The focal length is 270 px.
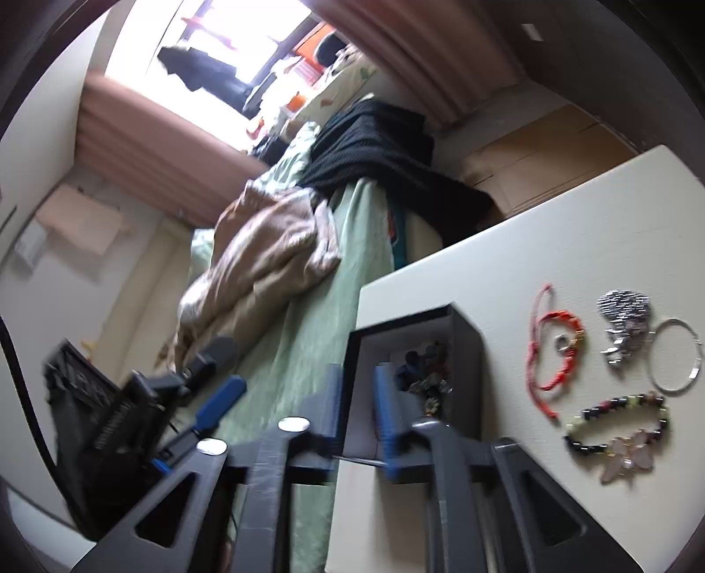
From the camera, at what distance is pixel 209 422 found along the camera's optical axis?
17.5cm

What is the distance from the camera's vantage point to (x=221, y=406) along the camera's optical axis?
0.186 m

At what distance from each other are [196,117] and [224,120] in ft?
0.867

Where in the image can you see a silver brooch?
[624,322]

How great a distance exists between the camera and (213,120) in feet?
4.884

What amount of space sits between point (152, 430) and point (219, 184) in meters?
2.004

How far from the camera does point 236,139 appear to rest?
1.893 metres

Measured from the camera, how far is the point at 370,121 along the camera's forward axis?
79.3 cm

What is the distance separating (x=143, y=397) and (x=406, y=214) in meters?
0.675

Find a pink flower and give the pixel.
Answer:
[637, 458]

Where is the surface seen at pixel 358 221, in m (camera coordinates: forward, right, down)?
(0.495, 0.003, -0.154)

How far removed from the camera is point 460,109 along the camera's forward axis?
1.081 metres

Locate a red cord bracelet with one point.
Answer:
[555, 348]

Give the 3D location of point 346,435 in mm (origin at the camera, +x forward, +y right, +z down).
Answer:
(203, -8, 108)

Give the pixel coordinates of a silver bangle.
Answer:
[677, 355]

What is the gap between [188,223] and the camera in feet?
6.394

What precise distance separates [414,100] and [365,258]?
119.5cm

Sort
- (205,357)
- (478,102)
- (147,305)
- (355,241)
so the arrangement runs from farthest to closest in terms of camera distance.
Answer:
1. (147,305)
2. (478,102)
3. (355,241)
4. (205,357)

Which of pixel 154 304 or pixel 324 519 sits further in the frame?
pixel 154 304

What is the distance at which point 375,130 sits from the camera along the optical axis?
750 mm
